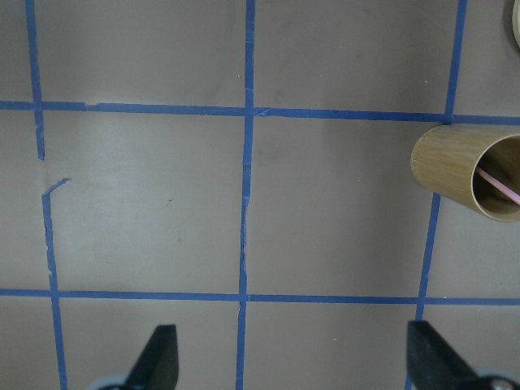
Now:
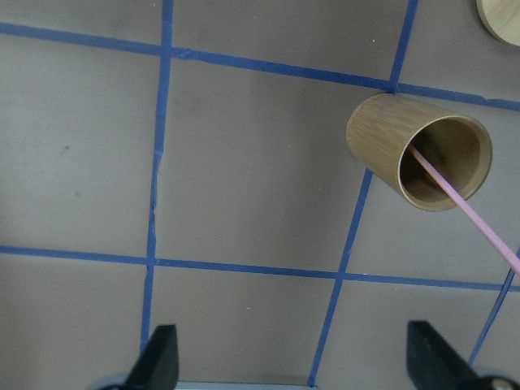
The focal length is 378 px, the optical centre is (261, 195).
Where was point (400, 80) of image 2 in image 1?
[454, 112]
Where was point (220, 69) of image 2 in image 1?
[295, 121]
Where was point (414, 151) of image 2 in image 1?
[481, 172]
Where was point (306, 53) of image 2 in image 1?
[368, 99]
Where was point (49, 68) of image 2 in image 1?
[156, 136]
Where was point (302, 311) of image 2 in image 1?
[387, 339]
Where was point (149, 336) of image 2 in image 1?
[242, 372]
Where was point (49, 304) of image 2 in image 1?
hidden
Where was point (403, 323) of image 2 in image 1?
[490, 347]
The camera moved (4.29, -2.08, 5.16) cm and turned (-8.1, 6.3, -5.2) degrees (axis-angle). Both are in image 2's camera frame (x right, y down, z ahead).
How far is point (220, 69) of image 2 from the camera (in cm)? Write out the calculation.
In image 1: (295, 121)
Lens distortion: small
Corrected for the turn = (295, 121) rotated by (8.1, -6.3, 5.2) degrees = (263, 66)
Disparity in x = 263 - 220 = 43 px
Pixels from centre = 263 - 261 = 2 px
Depth = (focal length × move right - pixels from centre × move ahead) / disparity = (378 × 4.29 - 2 × 5.16) / 43 = (1621.62 - 10.32) / 43 = 1611.3 / 43 = 37.5 cm
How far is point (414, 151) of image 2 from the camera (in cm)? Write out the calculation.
In image 1: (481, 172)
Lens distortion: small
Corrected for the turn = (481, 172) rotated by (8.1, -6.3, 5.2) degrees = (435, 138)
Disparity in x = 435 - 414 = 21 px
Pixels from centre = 435 - 261 = 174 px
Depth = (focal length × move right - pixels from centre × move ahead) / disparity = (378 × 4.29 - 174 × 5.16) / 21 = (1621.62 - 897.84) / 21 = 723.78 / 21 = 34.5 cm
